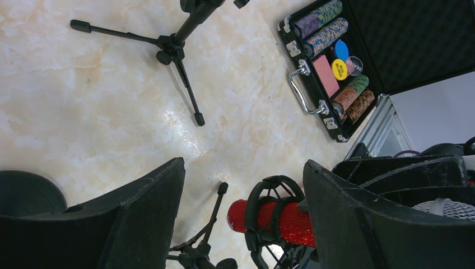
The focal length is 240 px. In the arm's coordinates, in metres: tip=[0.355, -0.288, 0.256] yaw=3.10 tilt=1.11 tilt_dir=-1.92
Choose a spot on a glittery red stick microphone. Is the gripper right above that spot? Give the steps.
Glittery red stick microphone: pixel (294, 221)
Where the gripper would land: (155, 168)
Gap right in the picture: about 0.082 m
Gap up in the picture: about -0.048 m
Picture right, in the arm's axes = (cos(yaw), sin(yaw)) = (cos(3.10), sin(3.10)) = (-0.999, 0.042)
Picture up, in the arm's axes = (-sin(yaw), cos(yaw)) = (-0.042, -0.999)
Move = gap right * picture right + gap up * picture up = 0.082 * (-0.999, 0.042) + (-0.048) * (-0.042, -0.999) = (-0.080, 0.051) m
Target = tip + move = (0.355, -0.288) + (-0.080, 0.051) = (0.275, -0.237) m
Length of the move = sqrt((-0.080)^2 + 0.051^2) = 0.095 m
Lined up (within 0.02 m)? 0.095 >= 0.02, so no
